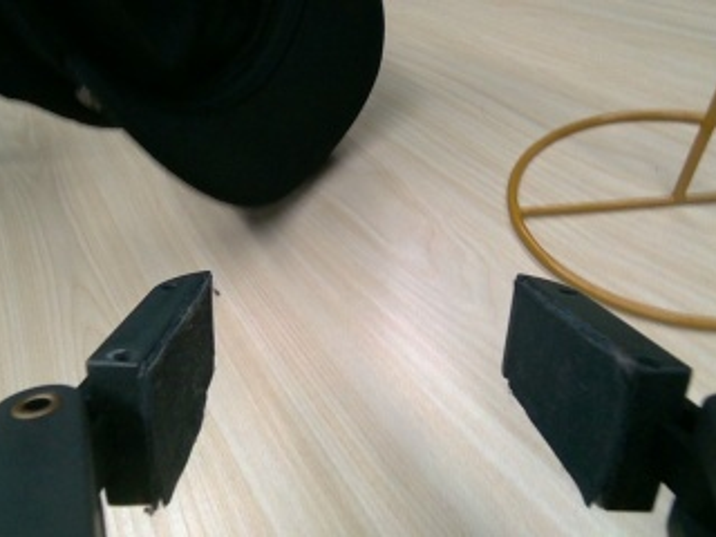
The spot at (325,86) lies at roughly 29 cm from the camera.
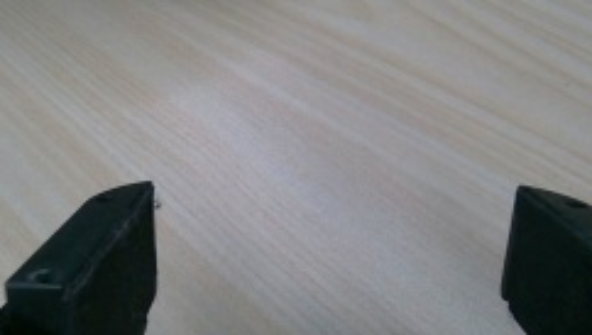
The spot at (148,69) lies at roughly 18 cm from the camera.
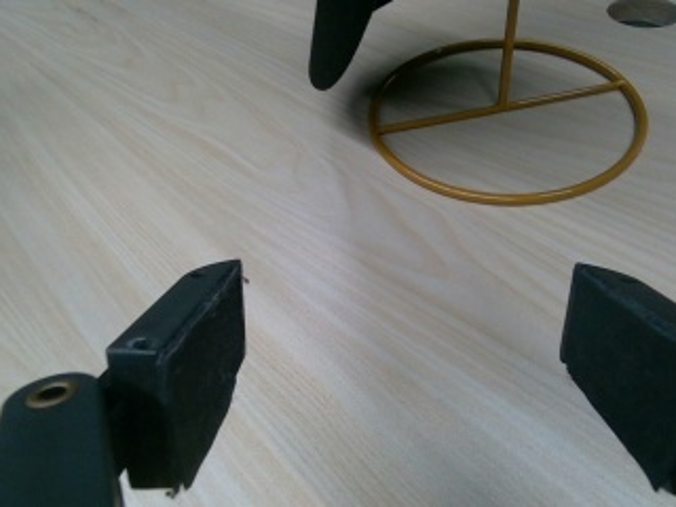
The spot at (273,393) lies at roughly 18 cm from the camera.
